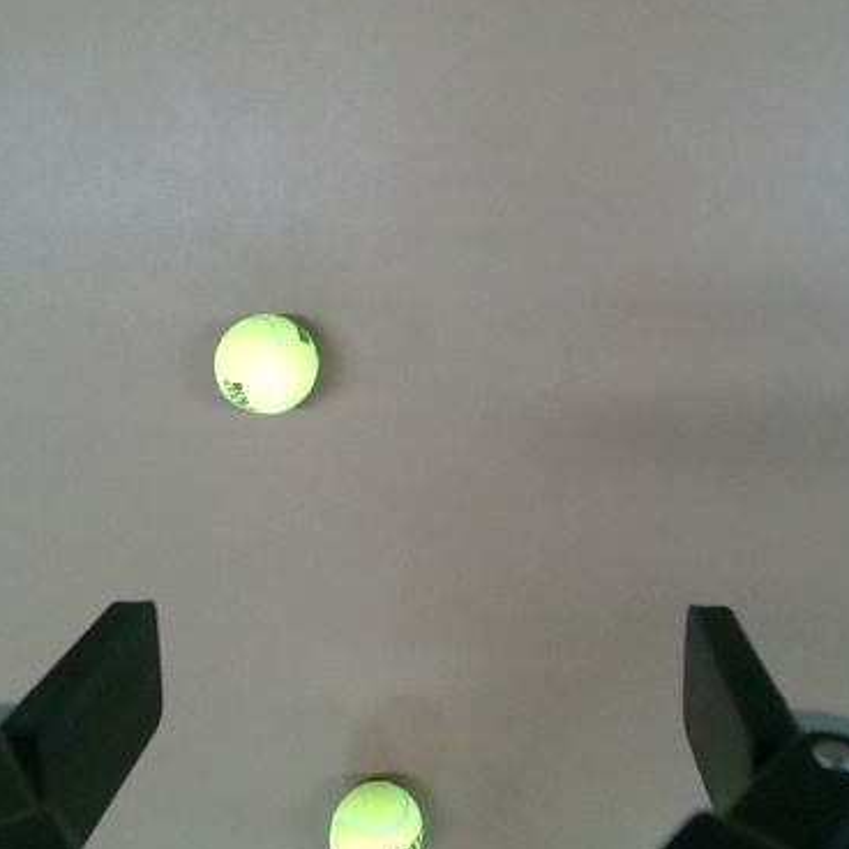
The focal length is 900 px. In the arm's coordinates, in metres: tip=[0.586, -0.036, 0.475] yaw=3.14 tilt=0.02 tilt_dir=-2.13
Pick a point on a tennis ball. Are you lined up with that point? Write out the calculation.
Tennis ball: at (268, 354)
Where the gripper would land: (458, 357)
Offset right in the picture ≈ -0.125 m
Offset up in the picture ≈ 0.011 m
Picture right, in the arm's axes = (cos(yaw), sin(yaw)) = (cos(3.14), sin(3.14)) = (-1.000, 0.002)
Picture up, in the arm's axes = (-sin(yaw), cos(yaw)) = (-0.002, -1.000)
Move = offset right × picture right + offset up × picture up = -0.125 × (-1.000, 0.002) + 0.011 × (-0.002, -1.000) = (0.125, -0.011) m
New position = tip + move = (0.586, -0.036) + (0.125, -0.011) = (0.711, -0.047) m
Distance to move = √(0.125² + (-0.011)²) = 0.125 m
Lined up (within 0.02 m)? 0.125 ≥ 0.02, so no
